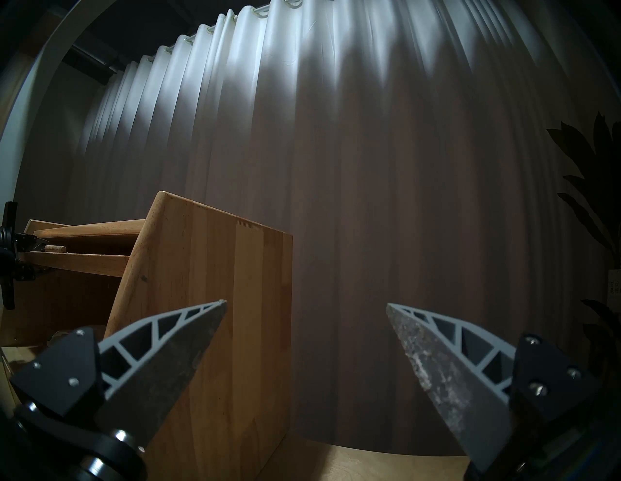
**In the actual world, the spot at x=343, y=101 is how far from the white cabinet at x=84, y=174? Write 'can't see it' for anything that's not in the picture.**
can't see it

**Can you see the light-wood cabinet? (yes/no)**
yes

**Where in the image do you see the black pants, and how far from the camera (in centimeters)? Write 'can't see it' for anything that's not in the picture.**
can't see it

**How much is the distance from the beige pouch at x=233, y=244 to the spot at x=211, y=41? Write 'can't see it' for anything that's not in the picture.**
can't see it

